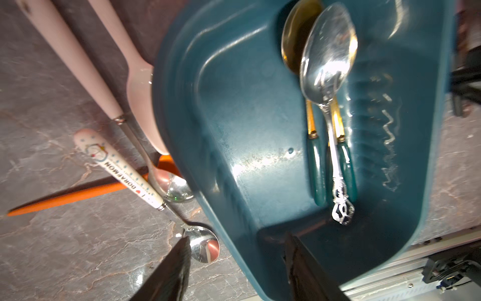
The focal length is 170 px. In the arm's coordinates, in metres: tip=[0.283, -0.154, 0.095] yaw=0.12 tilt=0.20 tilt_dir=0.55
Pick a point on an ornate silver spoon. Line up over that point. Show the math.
Ornate silver spoon: at (328, 52)
Spot straight below the gripper: (224, 175)
Gap right in the picture ≈ 0.080 m
Gap up in the picture ≈ 0.097 m
Picture right, in the arm's axes = (cos(yaw), sin(yaw)) = (cos(0.12), sin(0.12)) = (0.993, 0.120)
Picture up, in the arm's axes = (-sin(yaw), cos(yaw)) = (-0.120, 0.993)
Move = gap right × picture right + gap up × picture up = 0.080 × (0.993, 0.120) + 0.097 × (-0.120, 0.993) = (0.068, 0.106) m
Goal = tip + move = (0.283, -0.154) + (0.068, 0.106) = (0.351, -0.048) m
Length of the move = √(0.068² + 0.106²) = 0.126 m
Lined up before moving (within 0.02 m)? 0.126 ≥ 0.02, so no
